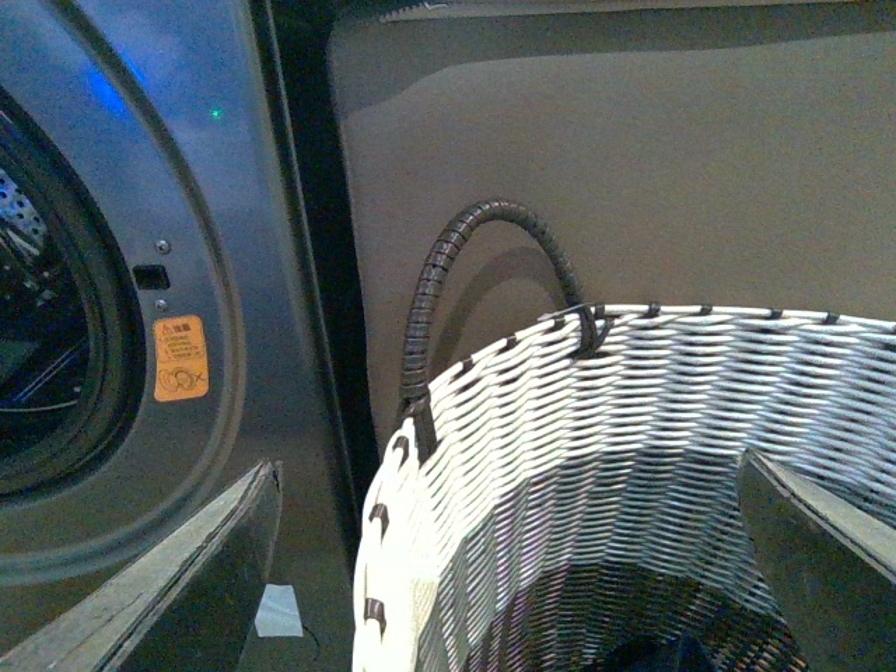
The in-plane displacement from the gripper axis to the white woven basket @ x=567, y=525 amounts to 0.083 metres to the right and 0.270 metres down.
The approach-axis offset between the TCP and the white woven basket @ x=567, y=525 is 0.227 metres.
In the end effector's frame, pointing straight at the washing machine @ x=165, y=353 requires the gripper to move down.
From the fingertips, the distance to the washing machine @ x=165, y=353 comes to 0.313 metres.
